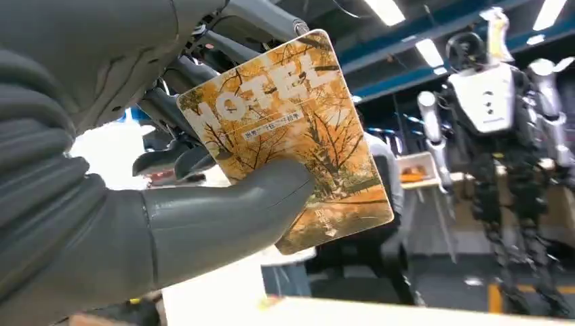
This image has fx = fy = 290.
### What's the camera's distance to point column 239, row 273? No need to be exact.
approximately 55 centimeters

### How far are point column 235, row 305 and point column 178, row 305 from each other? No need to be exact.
approximately 12 centimeters

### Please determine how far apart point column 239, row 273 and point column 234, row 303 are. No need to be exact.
approximately 5 centimeters

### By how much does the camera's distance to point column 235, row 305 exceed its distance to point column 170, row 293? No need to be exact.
approximately 10 centimeters

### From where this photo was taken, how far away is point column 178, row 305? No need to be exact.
approximately 44 centimeters

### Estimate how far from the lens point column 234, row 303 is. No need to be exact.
approximately 53 centimeters

